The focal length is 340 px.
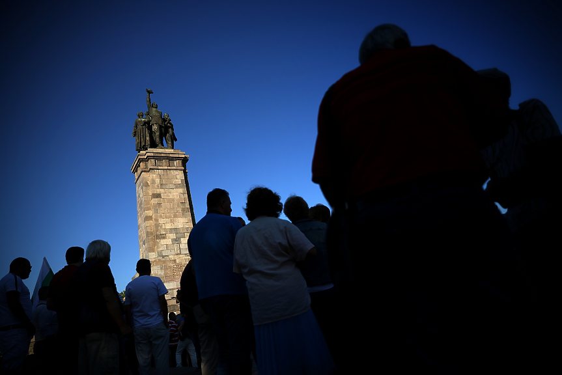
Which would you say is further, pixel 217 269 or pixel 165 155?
pixel 165 155

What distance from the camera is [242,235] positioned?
2.79 meters

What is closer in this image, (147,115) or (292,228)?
(292,228)

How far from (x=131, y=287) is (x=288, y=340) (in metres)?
2.97

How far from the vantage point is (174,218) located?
11336 millimetres

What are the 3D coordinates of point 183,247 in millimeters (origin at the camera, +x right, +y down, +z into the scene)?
(-3200, 1965, 11070)

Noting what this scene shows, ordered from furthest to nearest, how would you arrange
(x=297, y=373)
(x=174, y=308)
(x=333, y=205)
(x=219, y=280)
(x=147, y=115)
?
(x=147, y=115) → (x=174, y=308) → (x=219, y=280) → (x=297, y=373) → (x=333, y=205)

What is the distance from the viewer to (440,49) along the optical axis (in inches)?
53.1

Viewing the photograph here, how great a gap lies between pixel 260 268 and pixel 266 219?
0.43m

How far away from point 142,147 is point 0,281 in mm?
8037

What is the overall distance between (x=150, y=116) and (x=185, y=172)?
8.80 ft

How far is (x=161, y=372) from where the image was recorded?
14.7 feet

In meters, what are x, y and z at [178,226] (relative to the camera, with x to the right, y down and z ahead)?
(-3.46, 1.30, 11.30)

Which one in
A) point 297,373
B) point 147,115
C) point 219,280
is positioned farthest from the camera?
point 147,115

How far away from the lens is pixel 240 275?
311cm

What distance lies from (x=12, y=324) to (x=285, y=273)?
464 cm

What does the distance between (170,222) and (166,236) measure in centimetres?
50

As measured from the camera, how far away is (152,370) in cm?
664

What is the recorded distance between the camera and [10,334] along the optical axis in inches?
186

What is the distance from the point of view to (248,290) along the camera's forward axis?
2.61 meters

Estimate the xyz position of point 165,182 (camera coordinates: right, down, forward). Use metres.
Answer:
(-4.04, -0.17, 11.69)

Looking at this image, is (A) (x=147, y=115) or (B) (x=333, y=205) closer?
(B) (x=333, y=205)

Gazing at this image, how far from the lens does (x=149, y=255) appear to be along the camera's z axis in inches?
416
